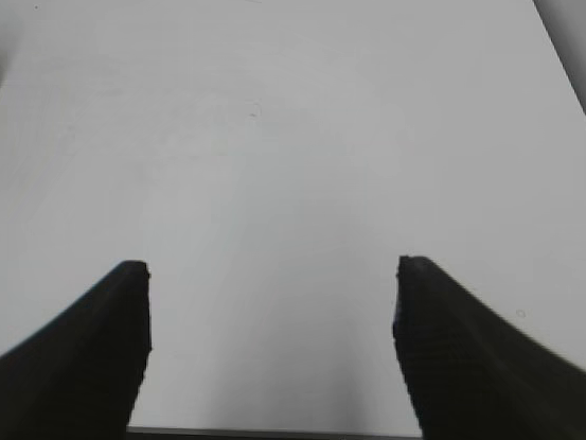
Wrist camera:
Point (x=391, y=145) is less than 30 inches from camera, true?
yes
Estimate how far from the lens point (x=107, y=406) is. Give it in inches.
around 3.7 inches
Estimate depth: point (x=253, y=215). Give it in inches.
around 15.4 inches
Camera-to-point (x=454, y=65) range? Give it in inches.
around 20.0 inches
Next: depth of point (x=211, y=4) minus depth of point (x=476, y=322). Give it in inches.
around 16.9 inches
